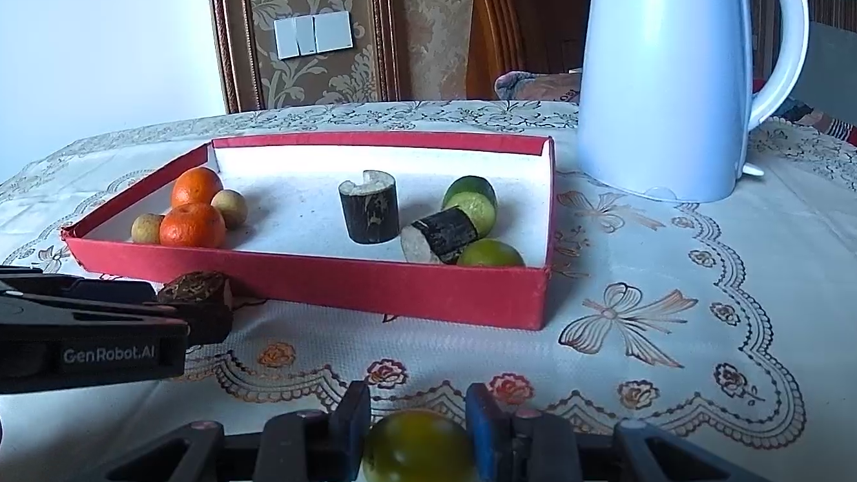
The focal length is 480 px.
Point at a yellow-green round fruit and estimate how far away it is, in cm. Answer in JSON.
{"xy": [418, 457], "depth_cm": 11.2}
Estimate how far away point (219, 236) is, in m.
0.297
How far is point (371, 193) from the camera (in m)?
0.275
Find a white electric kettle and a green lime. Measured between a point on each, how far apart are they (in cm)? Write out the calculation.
White electric kettle: at (670, 109), depth ≈ 31.0 cm
Green lime: at (483, 252), depth ≈ 22.0 cm
Gap across the image ≈ 19.6 cm
Depth gap = 31.0 − 22.0 = 9.0 cm
Distance = √(gap across the image² + depth gap²) = √(19.6² + 9.0²) = 21.6 cm
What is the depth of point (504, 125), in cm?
51.4
